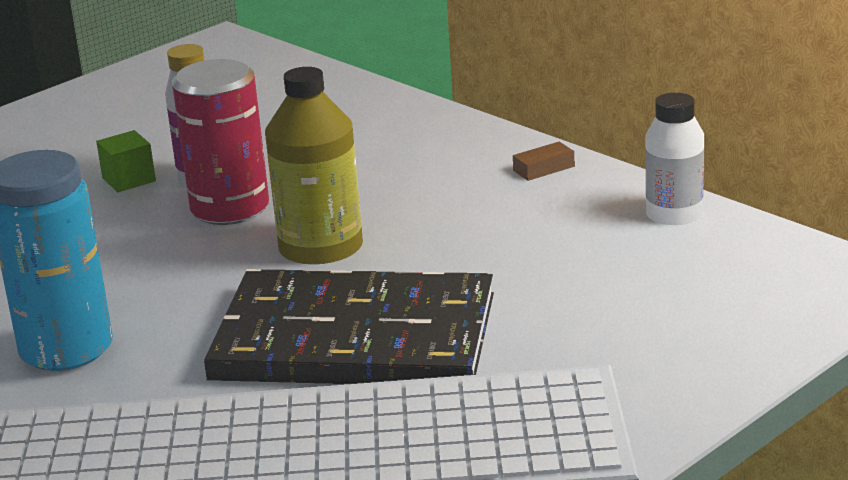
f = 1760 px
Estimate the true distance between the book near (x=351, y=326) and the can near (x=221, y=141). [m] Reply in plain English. I get 0.23 metres.
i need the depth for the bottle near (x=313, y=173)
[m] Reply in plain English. Somewhere near 1.34 metres.
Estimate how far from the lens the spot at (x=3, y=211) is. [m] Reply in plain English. That's 1.20 metres.
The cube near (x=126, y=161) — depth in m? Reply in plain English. The cube near (x=126, y=161) sits about 1.50 metres away.
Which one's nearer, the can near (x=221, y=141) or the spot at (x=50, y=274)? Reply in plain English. The spot at (x=50, y=274) is nearer the lens.
